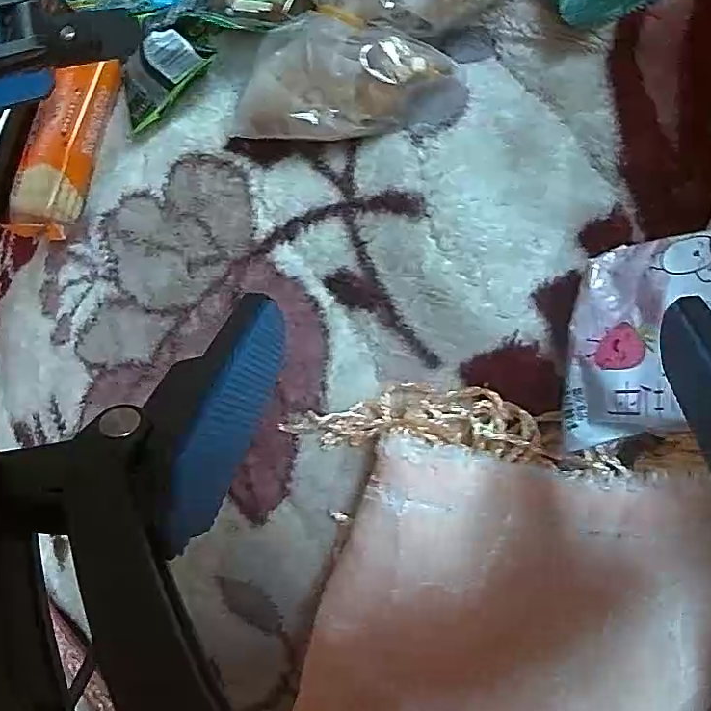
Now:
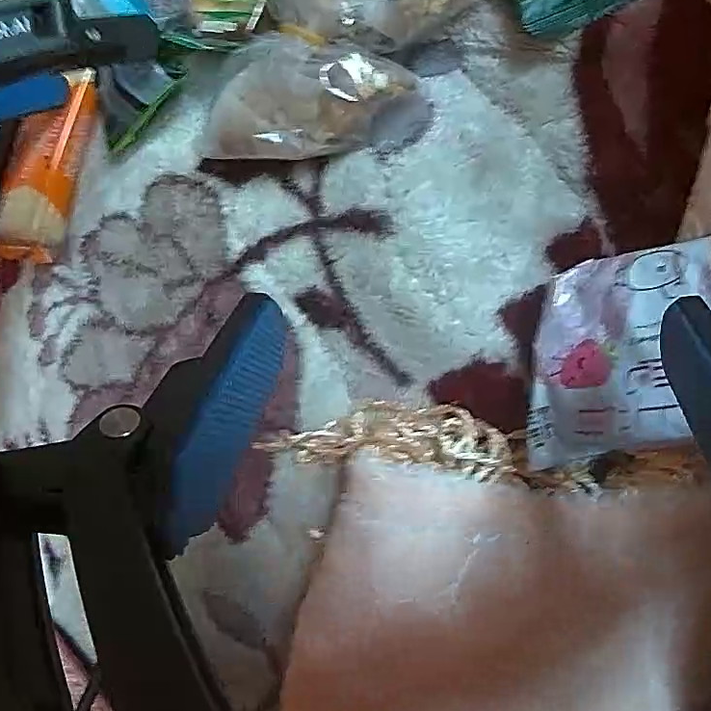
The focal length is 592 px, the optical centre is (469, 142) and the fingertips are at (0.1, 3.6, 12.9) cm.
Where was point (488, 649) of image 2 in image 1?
[514, 633]
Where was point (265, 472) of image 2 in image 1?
[289, 454]
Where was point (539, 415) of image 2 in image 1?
[574, 396]
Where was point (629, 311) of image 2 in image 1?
[664, 294]
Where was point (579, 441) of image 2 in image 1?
[612, 422]
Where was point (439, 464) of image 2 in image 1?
[470, 446]
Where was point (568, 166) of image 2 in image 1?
[601, 154]
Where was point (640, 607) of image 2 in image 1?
[667, 589]
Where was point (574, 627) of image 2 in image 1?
[602, 610]
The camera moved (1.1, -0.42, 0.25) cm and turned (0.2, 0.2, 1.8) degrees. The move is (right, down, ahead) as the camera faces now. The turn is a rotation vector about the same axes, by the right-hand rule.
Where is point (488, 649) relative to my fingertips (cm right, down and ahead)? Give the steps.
In image 1: (514, 633)
Lens distortion: too large to triangulate
Depth by eye ≈ 11.2 cm
Right of the camera ≈ 0.5 cm
Down from the camera ≈ 13.2 cm
From the fingertips = (right, down, depth) − fingertips = (0.5, 13.2, 11.2) − (0.1, 3.6, 12.9) = (0.4, 9.6, -1.7) cm
Between the fingers? no
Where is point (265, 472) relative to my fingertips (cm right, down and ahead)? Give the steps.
In image 1: (289, 454)
Lens distortion: too large to triangulate
Depth by eye ≈ 16.8 cm
Right of the camera ≈ -6.9 cm
Down from the camera ≈ 11.1 cm
From the fingertips = (right, down, depth) − fingertips = (-6.9, 11.1, 16.8) − (0.1, 3.6, 12.9) = (-7.0, 7.5, 3.9) cm
Between the fingers? no
